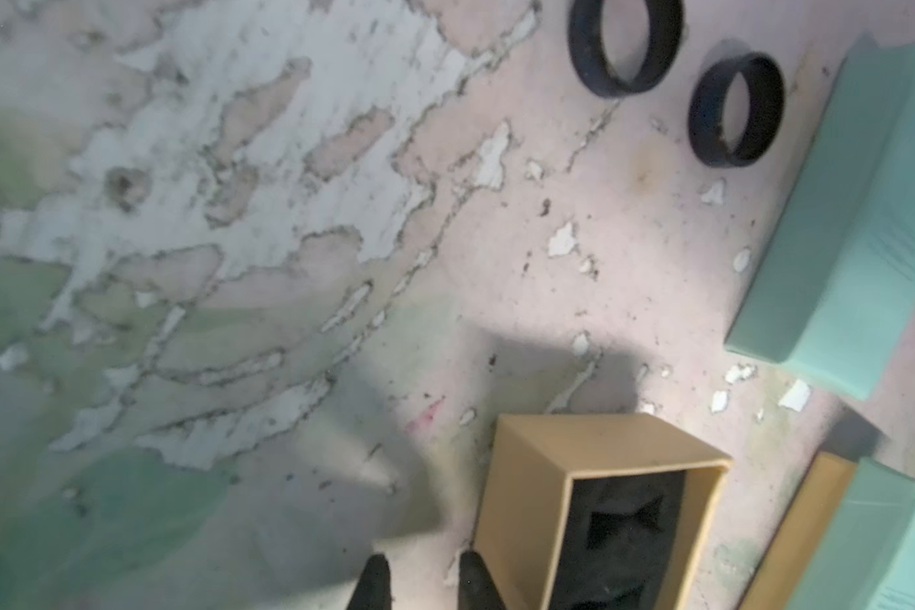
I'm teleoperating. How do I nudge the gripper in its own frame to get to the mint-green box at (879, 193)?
right: 11.1 cm, then up: 6.3 cm, then forward: 4.6 cm

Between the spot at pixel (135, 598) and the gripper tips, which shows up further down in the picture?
the spot at pixel (135, 598)

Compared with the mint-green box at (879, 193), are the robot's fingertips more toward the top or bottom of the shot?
bottom

